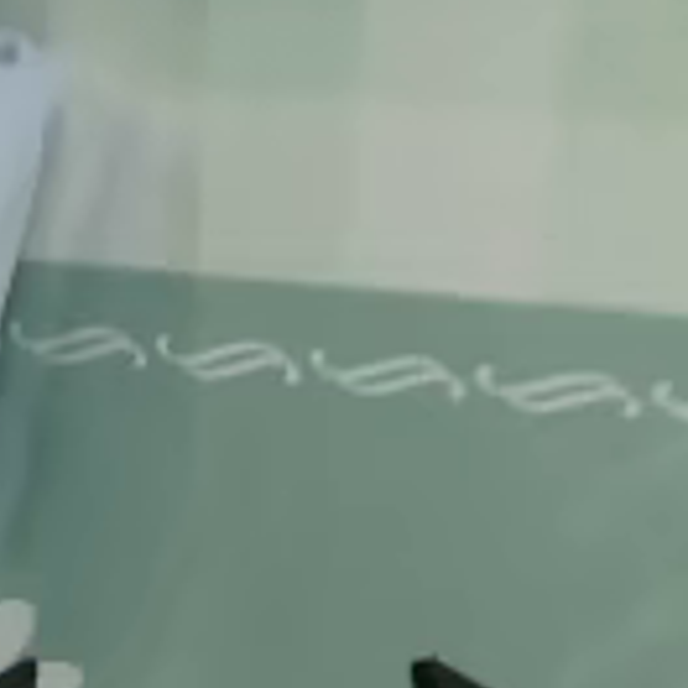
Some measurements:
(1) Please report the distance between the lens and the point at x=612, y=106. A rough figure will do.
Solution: roughly 0.25 m
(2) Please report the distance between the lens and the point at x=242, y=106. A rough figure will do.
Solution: roughly 0.26 m
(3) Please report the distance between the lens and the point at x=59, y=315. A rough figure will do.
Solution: roughly 0.27 m
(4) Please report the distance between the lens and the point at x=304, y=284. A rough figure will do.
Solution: roughly 0.26 m
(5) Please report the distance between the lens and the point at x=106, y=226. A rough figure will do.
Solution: roughly 0.27 m
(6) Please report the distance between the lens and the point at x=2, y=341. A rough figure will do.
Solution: roughly 0.28 m
